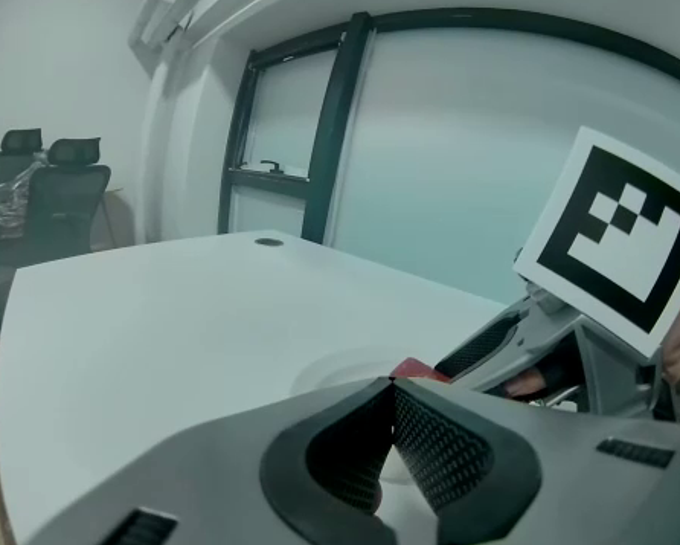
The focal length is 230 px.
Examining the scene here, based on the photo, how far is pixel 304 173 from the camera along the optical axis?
119.9 centimetres

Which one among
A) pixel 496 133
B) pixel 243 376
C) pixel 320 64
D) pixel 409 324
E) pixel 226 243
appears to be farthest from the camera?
pixel 320 64

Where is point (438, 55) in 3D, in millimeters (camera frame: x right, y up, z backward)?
(340, 877, -653)

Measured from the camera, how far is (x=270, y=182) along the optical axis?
1278 mm

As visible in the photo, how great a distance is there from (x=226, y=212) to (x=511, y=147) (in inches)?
69.62

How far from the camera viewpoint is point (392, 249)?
940 mm

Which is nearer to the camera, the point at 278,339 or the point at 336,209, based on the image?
the point at 278,339

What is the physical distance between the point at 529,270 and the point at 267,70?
1.85 meters

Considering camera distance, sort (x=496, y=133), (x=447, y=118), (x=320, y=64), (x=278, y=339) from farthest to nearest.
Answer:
(x=320, y=64), (x=447, y=118), (x=496, y=133), (x=278, y=339)

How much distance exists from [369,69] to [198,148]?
3.749ft

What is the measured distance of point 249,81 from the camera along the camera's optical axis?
4.196ft

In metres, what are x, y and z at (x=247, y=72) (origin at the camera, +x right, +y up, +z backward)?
(-0.690, 1.310, -1.259)

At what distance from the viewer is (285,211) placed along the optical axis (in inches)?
51.06

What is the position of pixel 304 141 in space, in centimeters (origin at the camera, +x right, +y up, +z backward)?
(-21.4, 69.3, -115.5)

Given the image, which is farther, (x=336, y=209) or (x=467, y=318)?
(x=336, y=209)

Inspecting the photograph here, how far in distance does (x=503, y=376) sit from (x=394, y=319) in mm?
230

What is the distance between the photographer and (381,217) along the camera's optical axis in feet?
3.09

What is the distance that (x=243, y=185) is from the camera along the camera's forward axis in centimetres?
146.2

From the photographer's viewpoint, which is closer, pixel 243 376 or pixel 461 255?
pixel 243 376

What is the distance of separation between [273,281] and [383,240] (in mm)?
672

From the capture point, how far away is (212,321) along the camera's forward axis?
0.25m

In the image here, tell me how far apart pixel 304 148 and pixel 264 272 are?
1.01m

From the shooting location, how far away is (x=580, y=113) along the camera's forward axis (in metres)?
0.40
